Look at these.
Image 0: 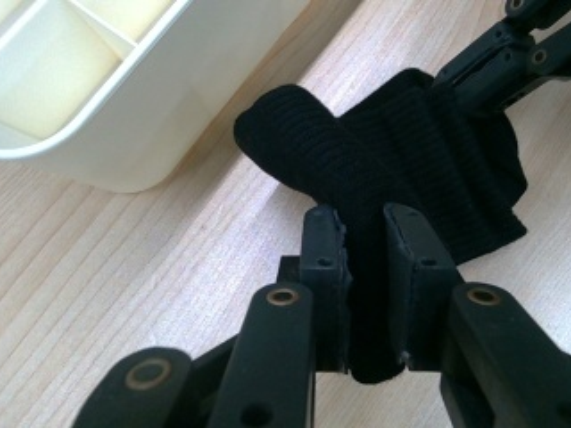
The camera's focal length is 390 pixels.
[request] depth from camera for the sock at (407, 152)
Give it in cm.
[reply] 16.3 cm.
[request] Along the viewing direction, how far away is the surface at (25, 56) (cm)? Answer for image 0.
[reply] 16.5 cm.
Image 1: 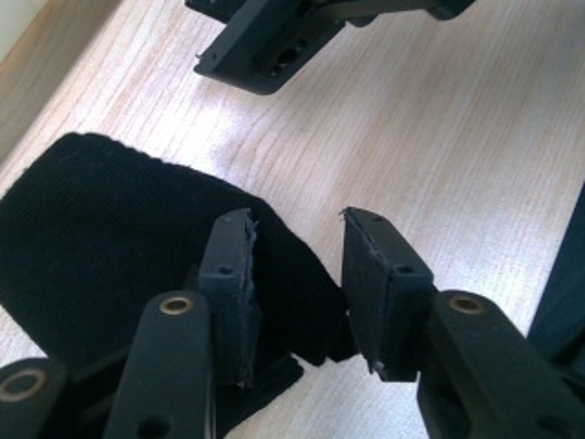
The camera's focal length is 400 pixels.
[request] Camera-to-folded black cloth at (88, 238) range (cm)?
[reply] 9.3 cm.
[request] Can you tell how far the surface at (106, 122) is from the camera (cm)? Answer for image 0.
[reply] 12.6 cm.
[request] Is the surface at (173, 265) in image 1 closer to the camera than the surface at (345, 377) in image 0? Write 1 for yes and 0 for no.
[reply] 1
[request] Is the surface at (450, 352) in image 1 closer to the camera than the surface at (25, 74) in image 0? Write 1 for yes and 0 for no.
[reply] 1
